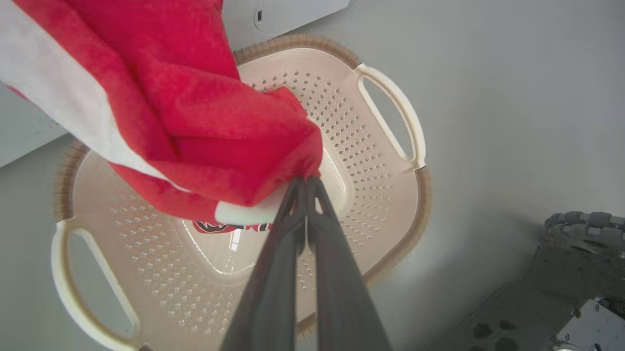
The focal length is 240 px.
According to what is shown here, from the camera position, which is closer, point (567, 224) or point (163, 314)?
point (163, 314)

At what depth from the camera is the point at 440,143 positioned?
418mm

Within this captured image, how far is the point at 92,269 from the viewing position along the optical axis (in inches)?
12.87

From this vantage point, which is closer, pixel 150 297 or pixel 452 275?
pixel 150 297

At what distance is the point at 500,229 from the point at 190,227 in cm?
50.6

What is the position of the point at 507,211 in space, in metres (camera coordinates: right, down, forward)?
(0.353, 0.078, 0.423)

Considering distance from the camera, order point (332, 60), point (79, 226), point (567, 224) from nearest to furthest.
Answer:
point (79, 226) < point (332, 60) < point (567, 224)

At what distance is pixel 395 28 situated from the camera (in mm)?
428

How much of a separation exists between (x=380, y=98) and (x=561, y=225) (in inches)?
14.15

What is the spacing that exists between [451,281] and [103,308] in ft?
1.74

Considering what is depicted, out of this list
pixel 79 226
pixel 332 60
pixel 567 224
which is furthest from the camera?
pixel 567 224

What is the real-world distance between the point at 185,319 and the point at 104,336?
3.34 inches

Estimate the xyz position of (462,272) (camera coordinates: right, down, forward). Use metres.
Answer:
(0.259, 0.177, 0.403)

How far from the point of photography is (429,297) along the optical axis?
39.2 cm

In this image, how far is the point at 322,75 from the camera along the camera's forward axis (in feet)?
0.91

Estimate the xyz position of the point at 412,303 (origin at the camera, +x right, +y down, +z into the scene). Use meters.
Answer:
(0.166, 0.221, 0.387)

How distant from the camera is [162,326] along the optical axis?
20.3 centimetres

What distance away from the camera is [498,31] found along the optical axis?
1.501 ft

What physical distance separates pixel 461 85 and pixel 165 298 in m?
0.54

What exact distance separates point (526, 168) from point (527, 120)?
9.3 centimetres

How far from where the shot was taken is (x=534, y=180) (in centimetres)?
43.6

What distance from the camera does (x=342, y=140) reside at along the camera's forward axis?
1.160ft
